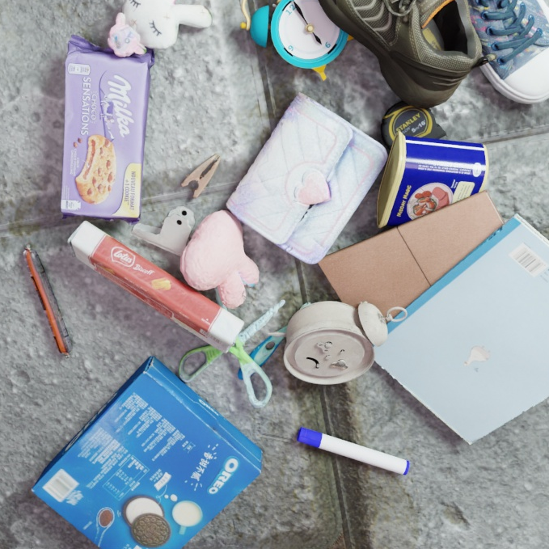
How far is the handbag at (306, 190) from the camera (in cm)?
83.3
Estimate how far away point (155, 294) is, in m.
0.851
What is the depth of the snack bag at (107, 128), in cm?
85.0
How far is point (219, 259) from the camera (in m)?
0.833
